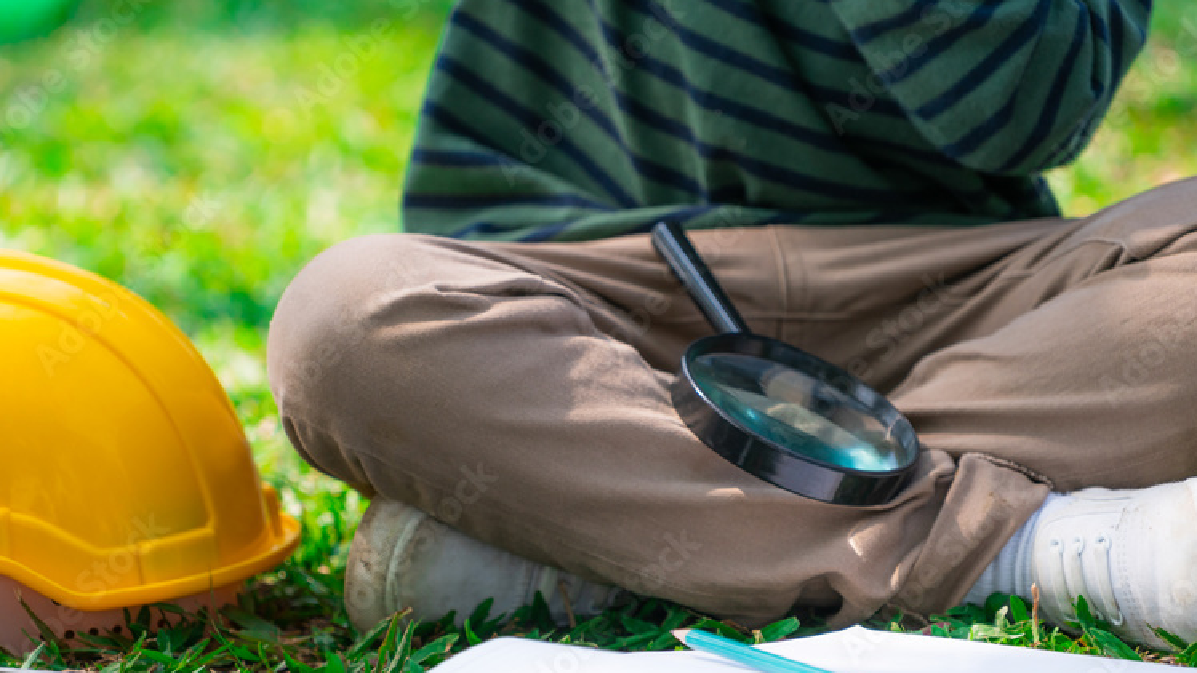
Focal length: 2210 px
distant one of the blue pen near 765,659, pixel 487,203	Pixel 487,203
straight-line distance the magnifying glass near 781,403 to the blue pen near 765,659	0.153 m
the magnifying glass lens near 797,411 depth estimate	0.968 m
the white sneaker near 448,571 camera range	0.967 m
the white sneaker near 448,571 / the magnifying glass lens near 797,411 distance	0.168 m
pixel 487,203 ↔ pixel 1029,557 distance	0.323 m
